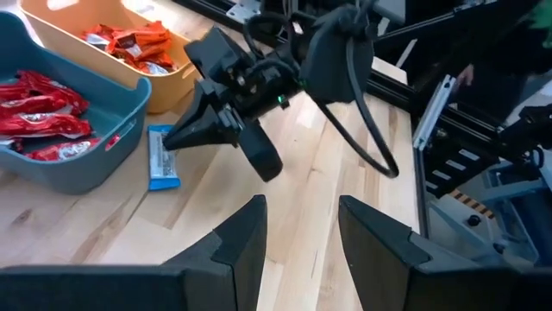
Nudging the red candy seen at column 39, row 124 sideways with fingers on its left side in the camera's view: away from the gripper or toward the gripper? toward the gripper
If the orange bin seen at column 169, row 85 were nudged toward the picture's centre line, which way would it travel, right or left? right
